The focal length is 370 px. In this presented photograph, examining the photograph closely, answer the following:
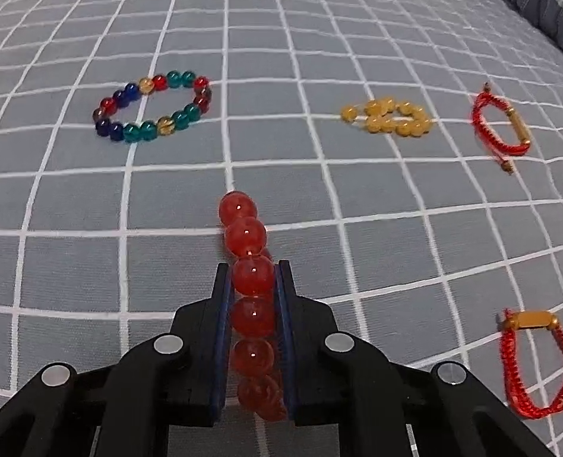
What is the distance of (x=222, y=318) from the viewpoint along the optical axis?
9.0 centimetres

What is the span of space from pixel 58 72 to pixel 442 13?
0.43 meters

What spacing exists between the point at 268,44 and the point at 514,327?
250 mm

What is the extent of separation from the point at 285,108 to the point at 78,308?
0.525 feet

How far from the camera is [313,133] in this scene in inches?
8.04

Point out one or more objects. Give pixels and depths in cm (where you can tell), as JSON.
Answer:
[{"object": "multicoloured bead bracelet", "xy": [152, 107]}, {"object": "red bead bracelet", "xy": [246, 235]}, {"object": "grey checked bedsheet", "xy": [313, 7], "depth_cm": 30.8}, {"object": "yellow bead bracelet", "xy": [391, 115]}]

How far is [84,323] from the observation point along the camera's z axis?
0.13m

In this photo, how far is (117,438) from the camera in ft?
0.16

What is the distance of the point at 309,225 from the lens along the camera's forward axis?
172 millimetres

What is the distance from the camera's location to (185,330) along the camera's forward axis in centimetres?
8.5

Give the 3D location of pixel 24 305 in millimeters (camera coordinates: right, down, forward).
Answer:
(-108, 36, 126)

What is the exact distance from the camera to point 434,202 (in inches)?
7.59

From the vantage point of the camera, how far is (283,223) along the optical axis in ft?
0.56

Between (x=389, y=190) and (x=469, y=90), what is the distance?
159 millimetres

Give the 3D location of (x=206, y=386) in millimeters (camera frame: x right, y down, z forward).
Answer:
(-14, 32, 68)

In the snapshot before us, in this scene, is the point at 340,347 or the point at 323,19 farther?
the point at 323,19

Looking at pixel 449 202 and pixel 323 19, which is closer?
pixel 449 202

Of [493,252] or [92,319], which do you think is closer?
[92,319]
